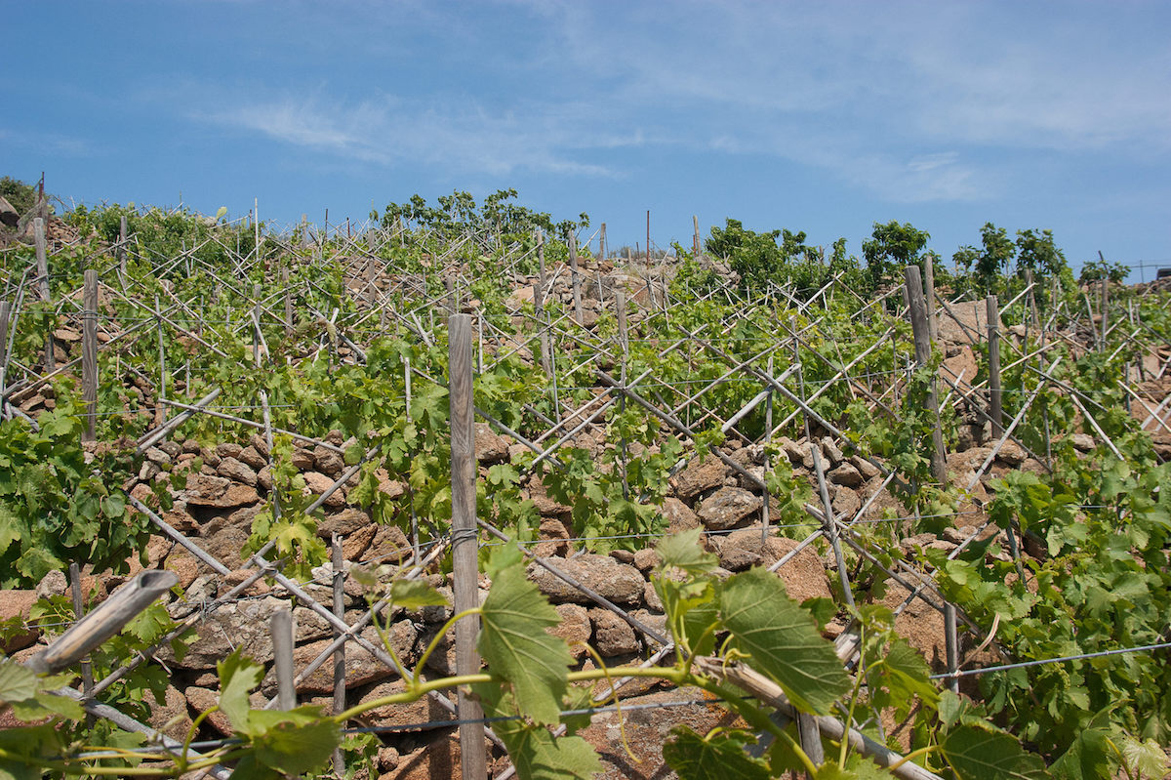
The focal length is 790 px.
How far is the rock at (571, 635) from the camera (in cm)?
393.6
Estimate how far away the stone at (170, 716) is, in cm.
389.3
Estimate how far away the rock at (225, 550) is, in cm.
544.5
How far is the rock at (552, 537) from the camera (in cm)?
559.0
